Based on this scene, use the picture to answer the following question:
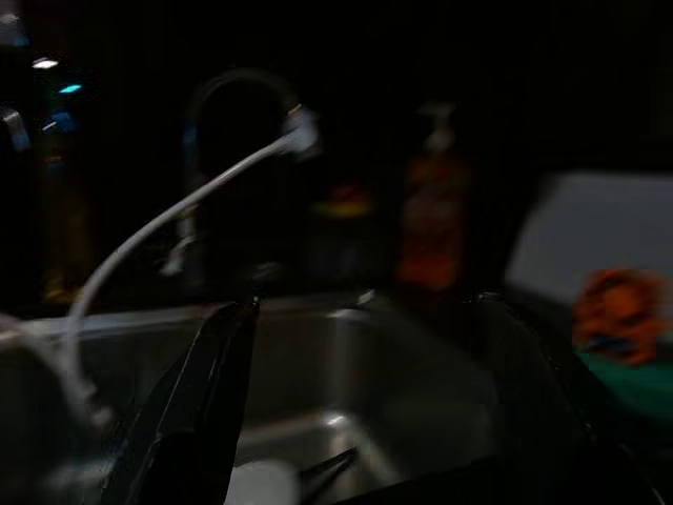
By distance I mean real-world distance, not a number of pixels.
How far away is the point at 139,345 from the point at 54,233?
17.6 centimetres

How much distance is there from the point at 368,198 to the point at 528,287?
297 millimetres

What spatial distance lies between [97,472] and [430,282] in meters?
0.520

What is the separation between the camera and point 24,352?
0.491 metres

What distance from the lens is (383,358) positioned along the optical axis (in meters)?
0.594

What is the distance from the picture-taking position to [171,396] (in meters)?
0.069

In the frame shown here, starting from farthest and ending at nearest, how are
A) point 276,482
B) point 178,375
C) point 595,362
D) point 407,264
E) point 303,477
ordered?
point 407,264 → point 303,477 → point 276,482 → point 595,362 → point 178,375

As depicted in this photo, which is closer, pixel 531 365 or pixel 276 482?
pixel 531 365

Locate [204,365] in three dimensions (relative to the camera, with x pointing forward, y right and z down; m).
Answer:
(0.075, -0.023, 0.022)

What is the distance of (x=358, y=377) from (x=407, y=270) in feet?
0.606

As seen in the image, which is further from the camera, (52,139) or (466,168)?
(466,168)

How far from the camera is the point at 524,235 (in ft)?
2.340

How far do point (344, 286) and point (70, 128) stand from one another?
439 mm

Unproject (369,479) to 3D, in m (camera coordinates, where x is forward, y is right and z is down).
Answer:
(0.571, 0.046, 0.319)

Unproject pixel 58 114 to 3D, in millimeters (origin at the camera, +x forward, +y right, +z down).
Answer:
(527, -344, -159)

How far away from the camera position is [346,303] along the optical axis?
2.185ft

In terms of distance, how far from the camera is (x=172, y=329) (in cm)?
57.1

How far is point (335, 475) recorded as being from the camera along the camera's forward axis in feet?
1.925

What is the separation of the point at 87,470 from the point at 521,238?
2.343ft

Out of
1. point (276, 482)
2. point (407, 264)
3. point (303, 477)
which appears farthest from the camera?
point (407, 264)

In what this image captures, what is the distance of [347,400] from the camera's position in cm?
64.6

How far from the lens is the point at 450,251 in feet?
2.161
